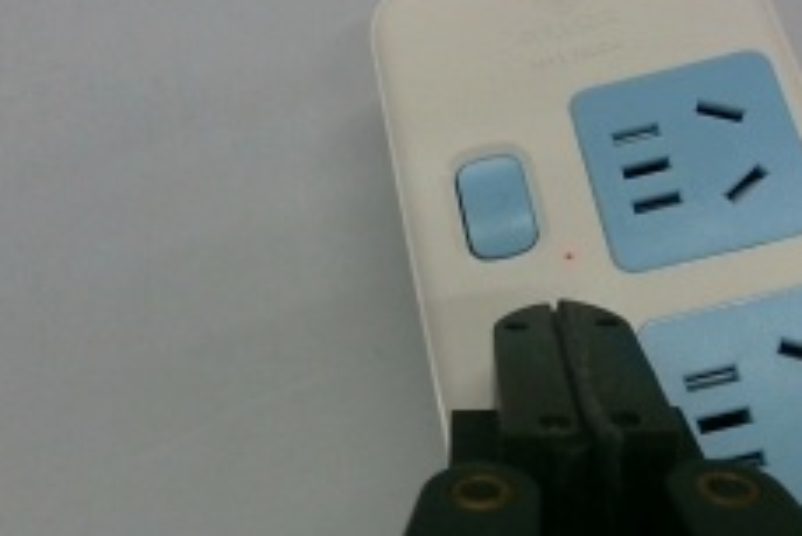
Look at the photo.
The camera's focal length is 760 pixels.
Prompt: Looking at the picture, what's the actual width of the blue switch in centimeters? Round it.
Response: 1

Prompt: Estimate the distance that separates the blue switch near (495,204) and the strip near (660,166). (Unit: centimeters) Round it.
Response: 3

